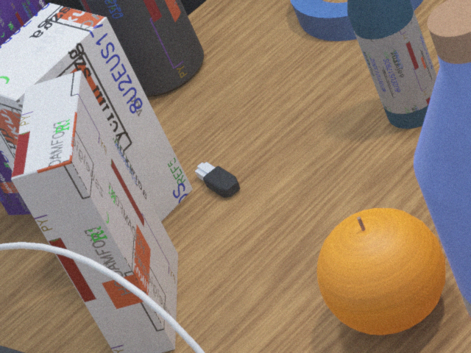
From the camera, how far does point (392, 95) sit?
1.16 meters

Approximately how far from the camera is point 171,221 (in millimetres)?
1197

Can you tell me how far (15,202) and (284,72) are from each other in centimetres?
23.9

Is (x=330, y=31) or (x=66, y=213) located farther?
(x=330, y=31)

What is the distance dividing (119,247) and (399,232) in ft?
0.60

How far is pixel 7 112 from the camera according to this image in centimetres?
110.2

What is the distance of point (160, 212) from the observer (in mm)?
1198

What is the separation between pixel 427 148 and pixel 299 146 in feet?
1.50

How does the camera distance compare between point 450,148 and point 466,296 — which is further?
point 466,296

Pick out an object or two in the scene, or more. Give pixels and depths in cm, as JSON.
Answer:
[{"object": "box", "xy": [96, 212], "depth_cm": 101.2}]

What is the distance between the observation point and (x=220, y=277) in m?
1.13

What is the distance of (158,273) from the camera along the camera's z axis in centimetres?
110.2

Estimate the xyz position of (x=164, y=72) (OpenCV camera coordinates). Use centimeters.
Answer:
(-5.8, -8.5, 131.0)

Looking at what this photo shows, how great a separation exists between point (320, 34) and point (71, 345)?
13.53 inches

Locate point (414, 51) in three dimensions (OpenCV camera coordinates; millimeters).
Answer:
(128, -89, 1141)

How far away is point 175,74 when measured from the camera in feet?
4.31

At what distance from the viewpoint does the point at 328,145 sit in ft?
3.93

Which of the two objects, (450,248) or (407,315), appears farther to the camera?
(407,315)
